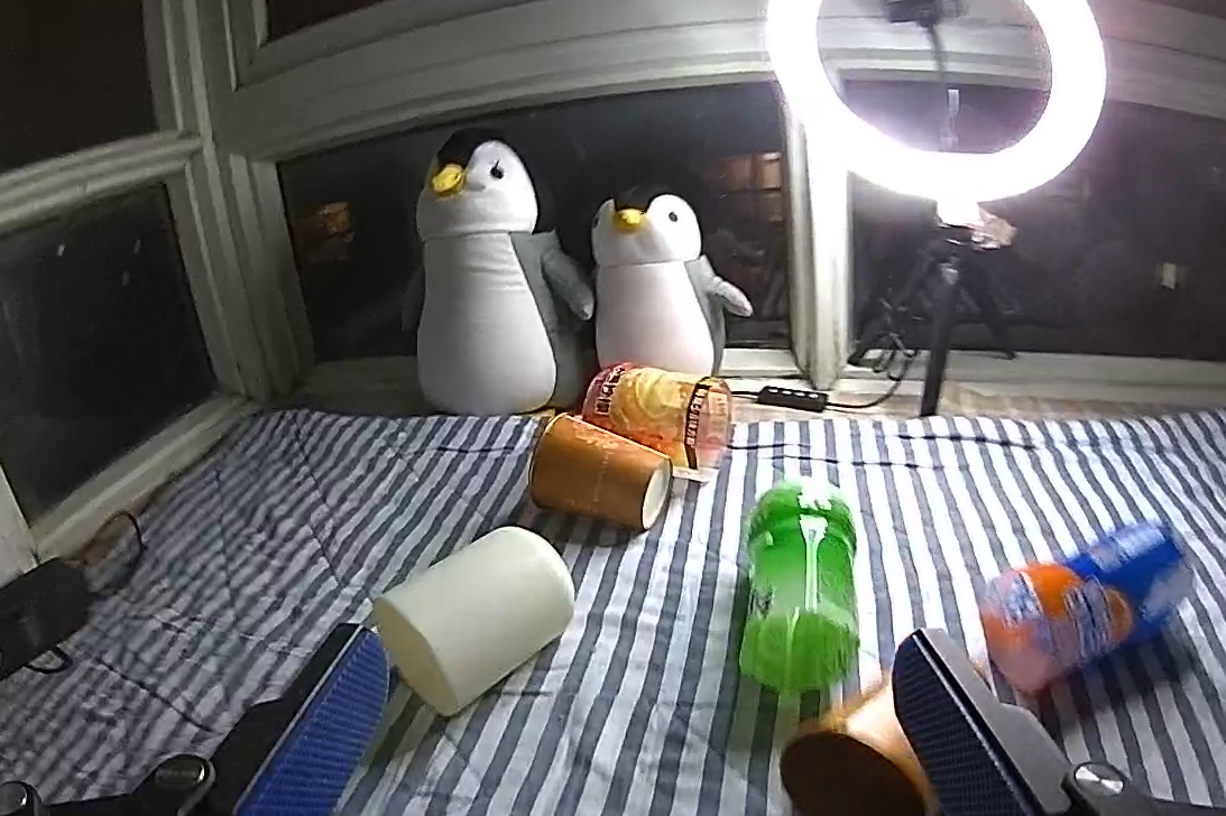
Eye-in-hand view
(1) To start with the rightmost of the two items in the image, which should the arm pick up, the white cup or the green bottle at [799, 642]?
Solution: the green bottle
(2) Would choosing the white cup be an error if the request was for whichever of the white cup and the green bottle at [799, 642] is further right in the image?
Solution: yes
